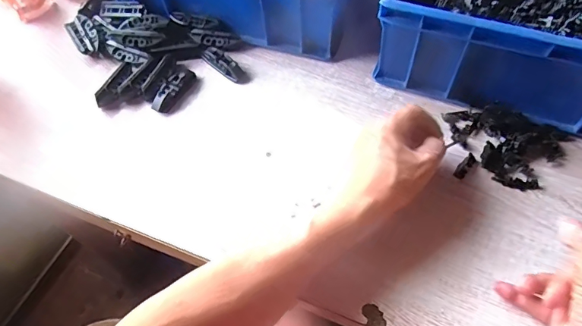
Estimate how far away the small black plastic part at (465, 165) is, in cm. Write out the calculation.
Endpoints: (473, 155), (455, 177)
True size ≈ 3.1 cm
Size in pixels = sqrt((473 - 455)^2 + (177 - 155)^2) = 28 px
Focal length ≈ 430 px
Depth = focal length * true size / size in pixels = 430 * 3.1 / 28 = 47.6 cm
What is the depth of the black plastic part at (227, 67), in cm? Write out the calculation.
Endpoints: (205, 49), (246, 81)
True size ≈ 6.7 cm
Size in pixels = sqrt((246 - 205)^2 + (81 - 49)^2) = 52 px
Depth = focal length * true size / size in pixels = 430 * 6.7 / 52 = 55.4 cm
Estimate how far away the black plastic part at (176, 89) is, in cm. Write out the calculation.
Endpoints: (191, 70), (154, 110)
True size ≈ 6.8 cm
Size in pixels = sqrt((191 - 154)^2 + (110 - 70)^2) = 54 px
Depth = focal length * true size / size in pixels = 430 * 6.8 / 54 = 54.1 cm
